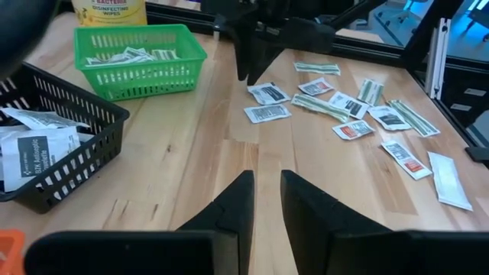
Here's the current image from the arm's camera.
* **remaining end effector advance to the narrow gap open at (267, 190):** 13 cm
* **Camera frame vertical offset sign from the gripper axis for the narrow gap open at (267, 190):** down
